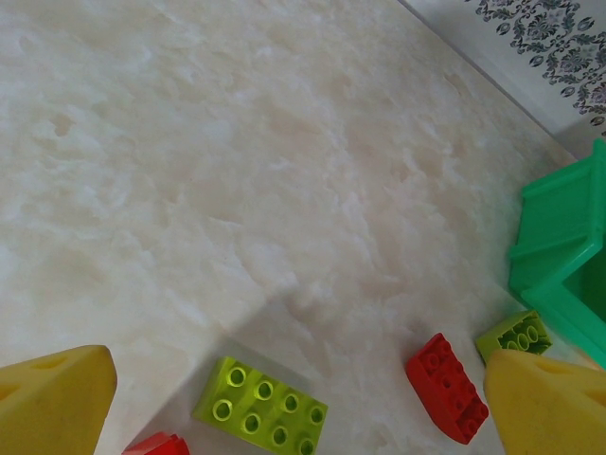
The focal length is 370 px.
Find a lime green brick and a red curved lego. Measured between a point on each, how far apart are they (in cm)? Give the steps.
Lime green brick: pixel (247, 403), depth ≈ 18.3 cm
Red curved lego: pixel (442, 386), depth ≈ 24.0 cm
Gap across the image ≈ 12.0 cm
Depth gap = 24.0 - 18.3 = 5.7 cm
Distance = √(gap across the image² + depth gap²) = √(12.0² + 5.7²) = 13.3 cm
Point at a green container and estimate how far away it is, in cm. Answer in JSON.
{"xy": [559, 255], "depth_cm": 30.7}
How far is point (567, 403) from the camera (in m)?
0.067
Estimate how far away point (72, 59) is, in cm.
22.6
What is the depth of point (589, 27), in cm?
41.4
